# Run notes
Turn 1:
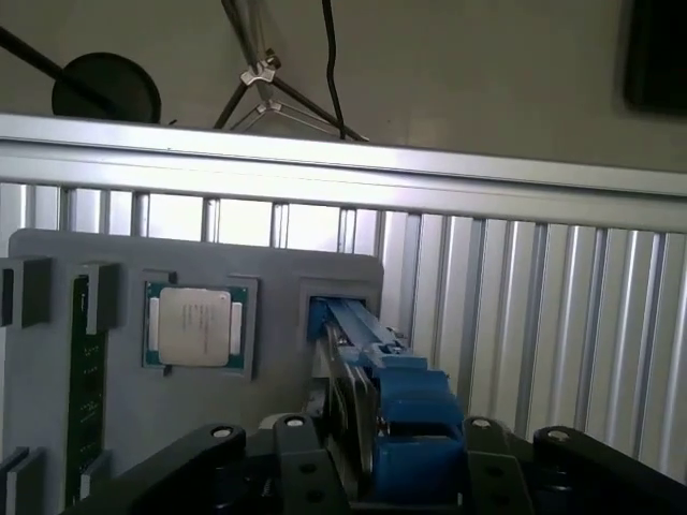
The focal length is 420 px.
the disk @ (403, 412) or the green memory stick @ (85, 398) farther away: green memory stick
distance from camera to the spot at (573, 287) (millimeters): 264
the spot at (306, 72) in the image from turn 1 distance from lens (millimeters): 1037
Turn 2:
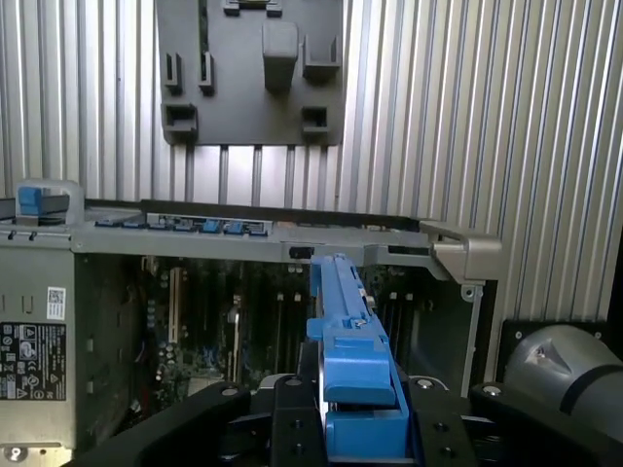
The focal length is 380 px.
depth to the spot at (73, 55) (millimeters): 419
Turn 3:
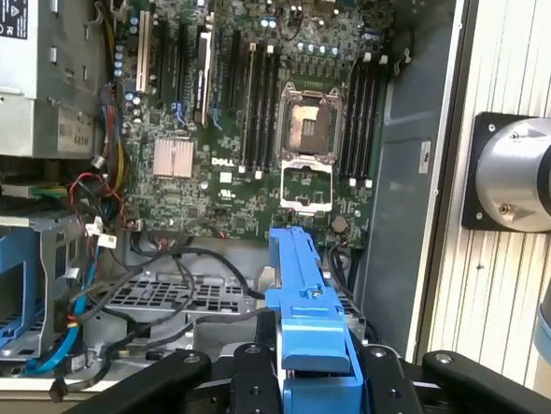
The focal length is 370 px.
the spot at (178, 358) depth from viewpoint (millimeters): 96
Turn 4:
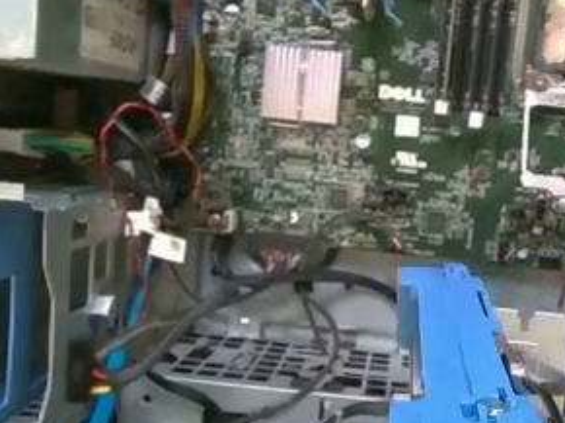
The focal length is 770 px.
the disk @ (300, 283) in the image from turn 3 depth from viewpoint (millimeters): 141
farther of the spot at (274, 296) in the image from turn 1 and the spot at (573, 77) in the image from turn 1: spot at (573, 77) in the image from turn 1
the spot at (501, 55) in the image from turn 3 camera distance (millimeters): 489
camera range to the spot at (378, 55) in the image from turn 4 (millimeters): 437
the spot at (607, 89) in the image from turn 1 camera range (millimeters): 1107
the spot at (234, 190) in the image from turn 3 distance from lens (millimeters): 444
